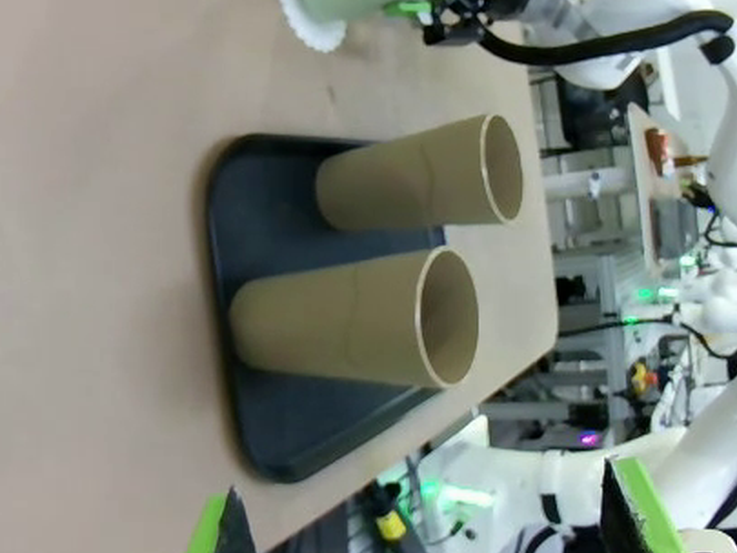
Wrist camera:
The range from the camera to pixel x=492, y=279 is 0.86m.
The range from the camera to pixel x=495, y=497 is 0.92m.
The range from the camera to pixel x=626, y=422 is 2.30m.
